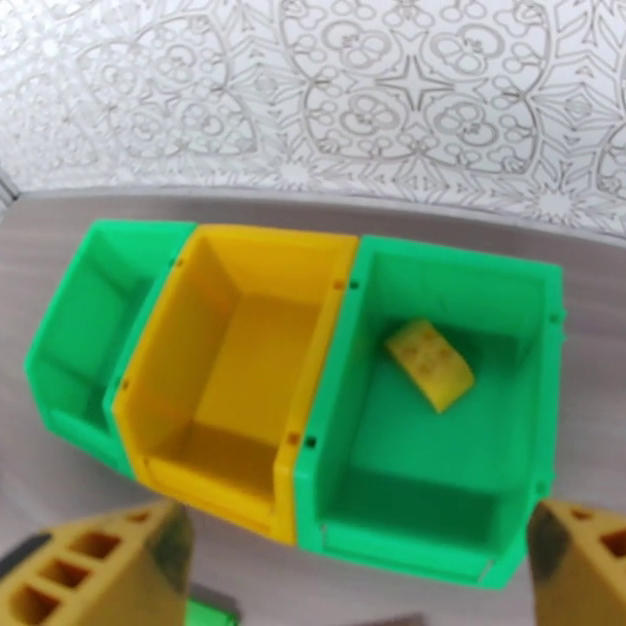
(1) For a grab at the centre of this view, which way would the grab be too far relative to the green bin at (409, 490), right or left?
Solution: left
(2) To fill a windowsill from end to end, which would you need a smaller number of, the yellow bin at (214, 398) or the yellow lego at (438, 368)?
Solution: the yellow bin
(3) At the same range, which of the green bin at (409, 490) or the yellow lego at (438, 368) would return fewer points to a depth camera?
Solution: the yellow lego
